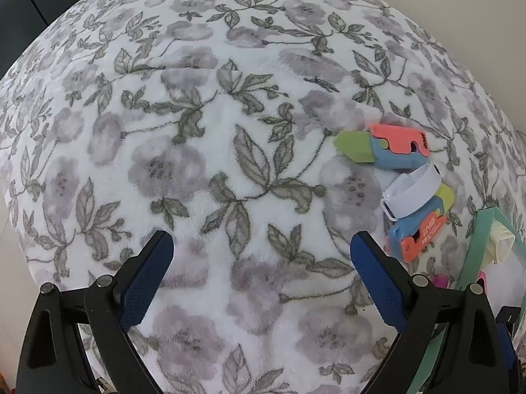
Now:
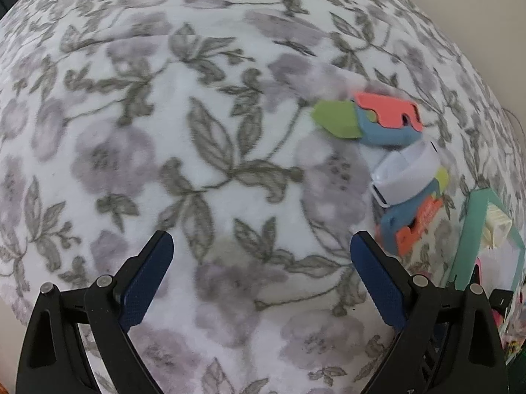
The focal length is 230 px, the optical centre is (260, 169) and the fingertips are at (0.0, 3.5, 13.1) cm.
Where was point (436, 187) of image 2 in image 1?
[440, 204]
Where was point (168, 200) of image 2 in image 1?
[214, 206]
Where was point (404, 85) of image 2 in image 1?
[416, 115]
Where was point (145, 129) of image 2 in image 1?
[197, 147]
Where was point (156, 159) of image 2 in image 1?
[206, 172]
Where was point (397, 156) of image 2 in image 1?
[405, 178]
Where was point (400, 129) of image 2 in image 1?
[409, 154]
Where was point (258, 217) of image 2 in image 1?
[287, 223]
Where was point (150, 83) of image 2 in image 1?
[201, 110]
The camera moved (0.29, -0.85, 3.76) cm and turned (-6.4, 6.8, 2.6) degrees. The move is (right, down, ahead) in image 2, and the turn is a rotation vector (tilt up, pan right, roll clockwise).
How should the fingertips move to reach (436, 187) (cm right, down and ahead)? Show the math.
In image 1: (440, 204)
Lens distortion: too large to triangulate
Depth by eye: about 14.9 cm
Right of the camera: about 14.6 cm
Down from the camera: about 1.5 cm
From the fingertips = (right, down, depth) - fingertips = (14.6, 1.5, 14.9) - (0.0, 3.5, 13.1) = (14.6, -2.0, 1.8) cm
Between the fingers? no
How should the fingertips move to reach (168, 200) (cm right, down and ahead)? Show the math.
In image 1: (214, 206)
Lens distortion: too large to triangulate
Depth by eye: about 14.1 cm
Right of the camera: about -6.0 cm
Down from the camera: about 2.0 cm
From the fingertips = (right, down, depth) - fingertips = (-6.0, 2.0, 14.1) - (0.0, 3.5, 13.1) = (-6.0, -1.5, 1.0) cm
Between the fingers? no
